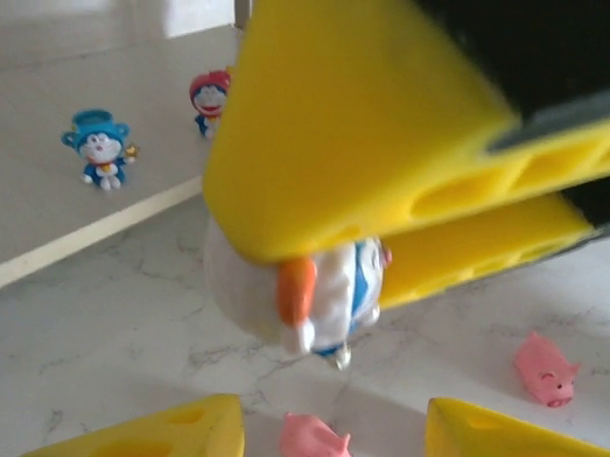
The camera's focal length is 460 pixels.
### Which horizontal side of the blue toy at [102, 145] does the robot's hand occupy in the photo?
right

### If you start at the blue toy at [102, 145] and move toward the pink toy at [316, 452] in the picture, do you go down or up?
down

### Which direction, right or left, would a robot push the blue toy at [102, 145] to get it to the pink toy at [316, 452]?
right

